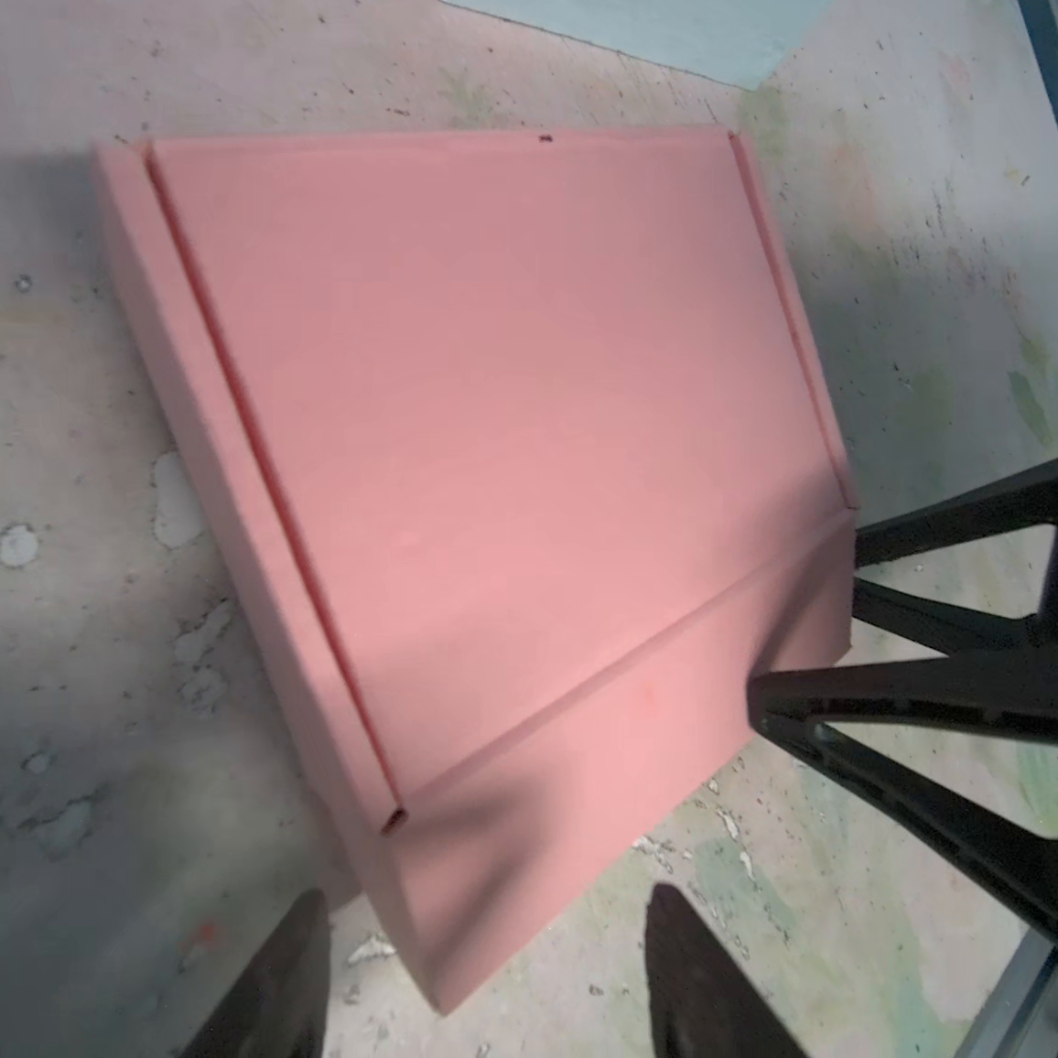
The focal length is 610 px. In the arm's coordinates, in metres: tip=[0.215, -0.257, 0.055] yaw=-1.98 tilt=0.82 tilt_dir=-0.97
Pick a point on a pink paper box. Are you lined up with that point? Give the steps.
Pink paper box: at (480, 350)
Going straight down, the gripper lands at: (446, 899)
Gap right in the image ≈ 0.003 m
Gap up in the image ≈ 0.091 m
Image right, in the arm's axes = (cos(yaw), sin(yaw)) = (cos(-1.98), sin(-1.98)) = (-0.398, -0.917)
Image up, in the arm's axes = (-sin(yaw), cos(yaw)) = (0.917, -0.398)
Move = gap right × image right + gap up × image up = 0.003 × (-0.398, -0.917) + 0.091 × (0.917, -0.398) = (0.082, -0.039) m
New position = tip + move = (0.215, -0.257) + (0.082, -0.039) = (0.297, -0.296) m
Length of the move = √(0.082² + (-0.039)²) = 0.091 m
Lined up (within 0.02 m)? 0.091 ≥ 0.02, so no
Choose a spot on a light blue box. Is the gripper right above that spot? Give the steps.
Light blue box: at (717, 18)
Going straight down, the gripper lands at: (446, 899)
Gap right in the image ≈ 0.108 m
Gap up in the image ≈ 0.248 m
Image right, in the arm's axes = (cos(yaw), sin(yaw)) = (cos(-1.98), sin(-1.98)) = (-0.398, -0.917)
Image up, in the arm's axes = (-sin(yaw), cos(yaw)) = (0.917, -0.398)
Move = gap right × image right + gap up × image up = 0.108 × (-0.398, -0.917) + 0.248 × (0.917, -0.398) = (0.184, -0.198) m
New position = tip + move = (0.215, -0.257) + (0.184, -0.198) = (0.399, -0.455) m
Length of the move = √(0.184² + (-0.198)²) = 0.270 m
Lined up (within 0.02 m)? 0.270 ≥ 0.02, so no
